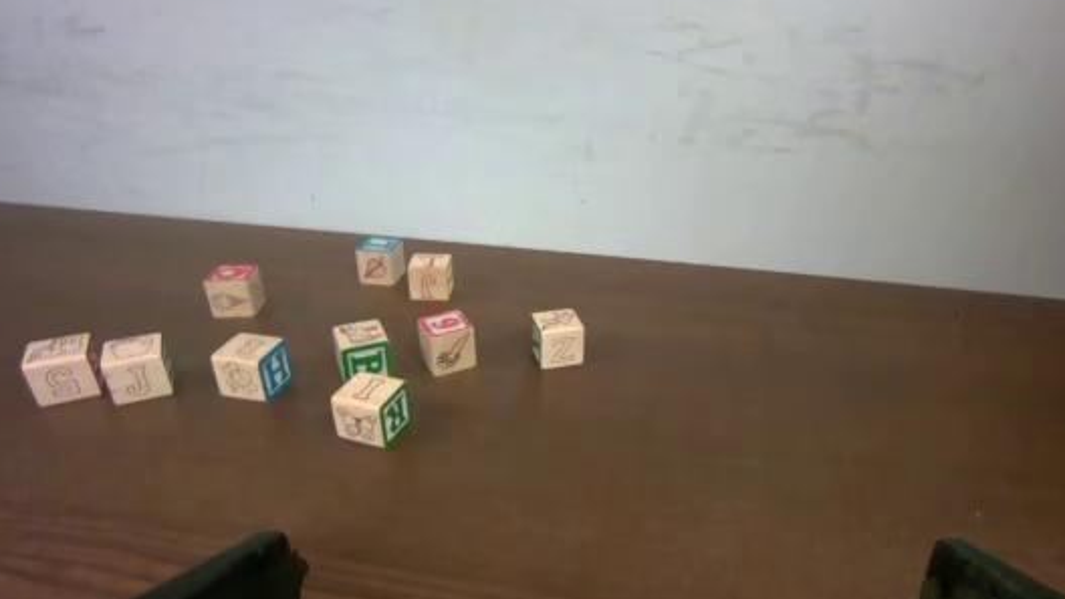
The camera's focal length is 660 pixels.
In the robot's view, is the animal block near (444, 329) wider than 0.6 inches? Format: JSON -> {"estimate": true}
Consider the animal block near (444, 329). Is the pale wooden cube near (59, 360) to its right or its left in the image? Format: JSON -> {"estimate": "left"}
